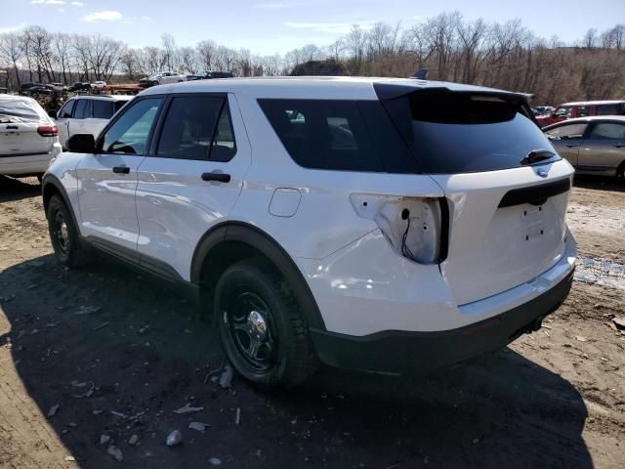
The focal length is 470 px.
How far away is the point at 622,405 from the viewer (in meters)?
2.83

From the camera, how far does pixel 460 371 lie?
315cm

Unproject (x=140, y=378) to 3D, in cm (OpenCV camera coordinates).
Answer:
(-112, 94, 309)

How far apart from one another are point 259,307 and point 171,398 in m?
0.78

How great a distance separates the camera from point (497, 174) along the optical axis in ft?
7.38

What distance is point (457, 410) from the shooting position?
275 cm

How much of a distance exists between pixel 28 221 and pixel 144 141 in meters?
4.48

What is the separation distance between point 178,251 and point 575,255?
2597 millimetres

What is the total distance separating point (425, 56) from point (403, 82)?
73.3m

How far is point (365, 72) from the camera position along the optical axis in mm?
72500

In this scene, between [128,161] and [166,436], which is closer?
[166,436]

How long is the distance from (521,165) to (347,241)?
1037 mm

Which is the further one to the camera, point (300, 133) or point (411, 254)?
point (300, 133)

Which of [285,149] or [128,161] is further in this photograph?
[128,161]

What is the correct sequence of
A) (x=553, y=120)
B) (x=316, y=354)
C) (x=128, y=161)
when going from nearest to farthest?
1. (x=316, y=354)
2. (x=128, y=161)
3. (x=553, y=120)

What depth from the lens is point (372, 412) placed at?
2.74 metres

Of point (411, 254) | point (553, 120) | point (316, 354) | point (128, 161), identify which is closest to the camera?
point (411, 254)

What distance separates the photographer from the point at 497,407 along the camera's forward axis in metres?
2.78

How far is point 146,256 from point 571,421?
2994mm

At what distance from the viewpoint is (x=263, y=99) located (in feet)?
9.06

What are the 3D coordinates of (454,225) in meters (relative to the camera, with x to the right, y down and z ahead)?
(0.62, -0.04, 2.08)

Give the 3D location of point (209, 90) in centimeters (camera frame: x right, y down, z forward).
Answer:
(-69, -97, 319)

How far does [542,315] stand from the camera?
2.62m
